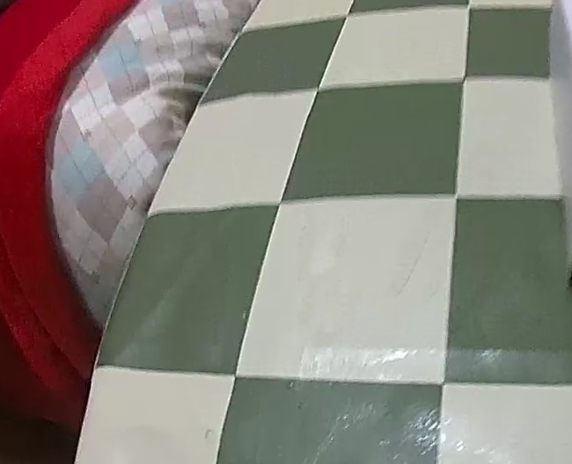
range the desk at x=348, y=275 to the point at x=412, y=438:
3 inches
lens-to-desk at x=348, y=275 distance:
8 inches
farther from camera (the point at x=437, y=433 vs the point at x=358, y=254):
the point at x=358, y=254
the point at x=157, y=215 z-depth:
10 inches
depth to the point at x=509, y=283:
7 inches
more distant of the point at x=79, y=337 / the point at x=455, y=385:
the point at x=79, y=337
